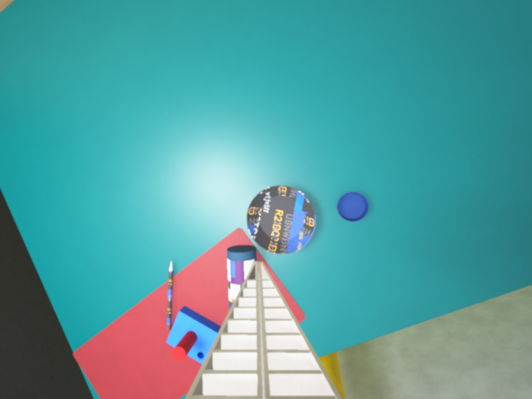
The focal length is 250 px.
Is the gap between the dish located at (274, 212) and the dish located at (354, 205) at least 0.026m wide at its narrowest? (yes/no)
Yes
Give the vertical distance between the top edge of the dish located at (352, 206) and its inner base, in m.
0.012m
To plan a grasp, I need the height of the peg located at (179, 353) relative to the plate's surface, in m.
0.046m
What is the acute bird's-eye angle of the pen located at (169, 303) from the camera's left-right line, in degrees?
86 deg
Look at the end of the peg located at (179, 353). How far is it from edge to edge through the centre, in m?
0.025m
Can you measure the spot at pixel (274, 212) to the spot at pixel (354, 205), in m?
0.136m
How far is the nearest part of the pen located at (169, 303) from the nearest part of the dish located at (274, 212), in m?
0.175m
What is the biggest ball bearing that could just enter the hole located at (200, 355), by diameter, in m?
0.014m
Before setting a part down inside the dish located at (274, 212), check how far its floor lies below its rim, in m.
0.021m
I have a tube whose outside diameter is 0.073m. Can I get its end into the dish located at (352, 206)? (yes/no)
No
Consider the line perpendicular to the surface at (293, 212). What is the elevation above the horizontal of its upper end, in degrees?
90 deg
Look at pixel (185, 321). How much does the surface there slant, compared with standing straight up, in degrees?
90 deg
